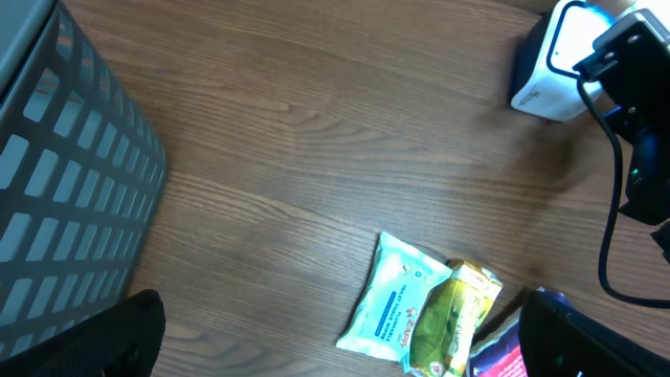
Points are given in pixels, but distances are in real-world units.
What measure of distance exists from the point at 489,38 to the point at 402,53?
13.3 cm

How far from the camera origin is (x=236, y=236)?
392 mm

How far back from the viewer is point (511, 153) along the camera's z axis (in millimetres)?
448

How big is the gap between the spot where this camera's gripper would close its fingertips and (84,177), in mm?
214

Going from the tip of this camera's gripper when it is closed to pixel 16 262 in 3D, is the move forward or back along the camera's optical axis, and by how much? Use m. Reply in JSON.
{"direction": "forward", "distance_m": 0.089}

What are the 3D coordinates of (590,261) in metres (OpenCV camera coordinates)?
(0.322, 0.091, 0.426)

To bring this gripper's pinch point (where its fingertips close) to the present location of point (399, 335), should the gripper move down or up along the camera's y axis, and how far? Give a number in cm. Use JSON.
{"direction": "down", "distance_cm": 12.1}

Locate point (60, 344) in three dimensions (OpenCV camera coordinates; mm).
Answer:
(-52, 29, 63)

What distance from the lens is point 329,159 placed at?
0.42 meters

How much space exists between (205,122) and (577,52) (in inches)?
18.03

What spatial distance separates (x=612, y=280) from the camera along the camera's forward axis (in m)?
0.42

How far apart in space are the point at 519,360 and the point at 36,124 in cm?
43.8

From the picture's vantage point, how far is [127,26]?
43.4 cm

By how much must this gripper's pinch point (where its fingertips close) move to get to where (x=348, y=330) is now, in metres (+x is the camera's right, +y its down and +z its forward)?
(0.014, 0.121, 0.277)

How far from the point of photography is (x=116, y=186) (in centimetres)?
27.2

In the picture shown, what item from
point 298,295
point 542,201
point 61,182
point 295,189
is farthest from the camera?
point 542,201

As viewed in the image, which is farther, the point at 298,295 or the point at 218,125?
the point at 218,125

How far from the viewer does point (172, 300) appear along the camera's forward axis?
1.221 ft

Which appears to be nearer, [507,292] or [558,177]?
[507,292]

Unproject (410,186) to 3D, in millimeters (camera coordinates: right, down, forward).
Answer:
(93, -3, 425)

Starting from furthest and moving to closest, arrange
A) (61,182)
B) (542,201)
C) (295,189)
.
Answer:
(542,201) → (295,189) → (61,182)

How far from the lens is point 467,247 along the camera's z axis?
0.41 metres

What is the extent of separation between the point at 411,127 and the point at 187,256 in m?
0.31

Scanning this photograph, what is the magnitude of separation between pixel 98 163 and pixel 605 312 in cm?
55.5

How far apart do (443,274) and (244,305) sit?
8.81 inches

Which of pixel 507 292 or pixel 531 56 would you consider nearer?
pixel 507 292

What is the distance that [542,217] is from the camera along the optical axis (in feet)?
1.42
